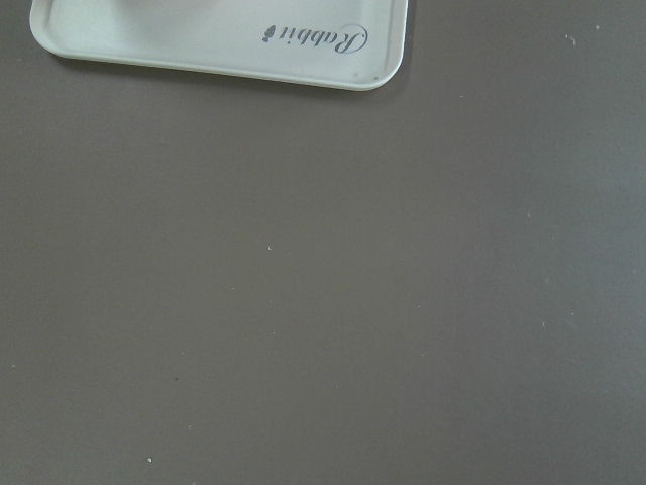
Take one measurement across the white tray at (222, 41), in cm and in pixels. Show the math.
Physical size: about 29.9 cm
Edge pixels: (40, 45), (404, 45)
Size in the image = 404 - 40 = 364 px
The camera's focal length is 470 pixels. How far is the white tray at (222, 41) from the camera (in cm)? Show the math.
Distance from the camera = focal length * physical size / size in the image = 470 * 29.9 / 364 = 38.6 cm
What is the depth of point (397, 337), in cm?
36.5
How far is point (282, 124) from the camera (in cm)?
38.7
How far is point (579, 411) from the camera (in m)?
0.360
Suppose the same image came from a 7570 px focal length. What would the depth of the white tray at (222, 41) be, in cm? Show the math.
Distance from the camera = focal length * physical size / size in the image = 7570 * 29.9 / 364 = 621.8 cm
